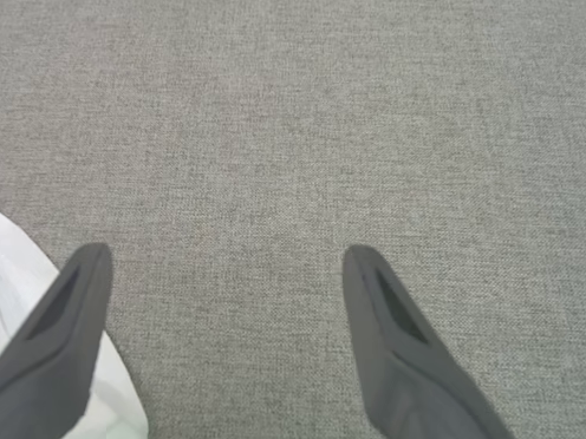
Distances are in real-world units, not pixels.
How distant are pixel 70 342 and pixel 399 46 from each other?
209 millimetres

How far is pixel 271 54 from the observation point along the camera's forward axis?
0.248 m

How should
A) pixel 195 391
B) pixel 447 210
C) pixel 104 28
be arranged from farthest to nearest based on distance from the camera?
pixel 104 28, pixel 447 210, pixel 195 391

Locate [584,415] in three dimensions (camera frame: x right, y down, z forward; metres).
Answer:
(0.085, 0.058, 0.188)

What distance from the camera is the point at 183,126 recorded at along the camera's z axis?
0.227m

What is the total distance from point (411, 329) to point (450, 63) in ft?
0.595

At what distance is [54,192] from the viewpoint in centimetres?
21.2

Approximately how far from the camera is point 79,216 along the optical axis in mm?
208

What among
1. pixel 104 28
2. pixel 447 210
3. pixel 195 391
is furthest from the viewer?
pixel 104 28

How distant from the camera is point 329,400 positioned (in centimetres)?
18.6

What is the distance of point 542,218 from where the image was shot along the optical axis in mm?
216

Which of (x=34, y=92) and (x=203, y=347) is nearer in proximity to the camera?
(x=203, y=347)

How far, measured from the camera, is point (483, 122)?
23.4 centimetres

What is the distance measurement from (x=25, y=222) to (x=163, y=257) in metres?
0.055

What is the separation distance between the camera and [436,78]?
0.800 ft

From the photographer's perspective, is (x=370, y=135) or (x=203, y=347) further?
(x=370, y=135)

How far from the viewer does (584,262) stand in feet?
0.686

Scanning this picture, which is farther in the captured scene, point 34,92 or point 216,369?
point 34,92

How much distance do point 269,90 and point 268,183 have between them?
0.045 metres

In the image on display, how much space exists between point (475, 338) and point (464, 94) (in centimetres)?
9.8

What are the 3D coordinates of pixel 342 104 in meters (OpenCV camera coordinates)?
(0.019, -0.046, 0.235)

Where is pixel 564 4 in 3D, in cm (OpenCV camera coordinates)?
(12.3, -9.8, 27.1)
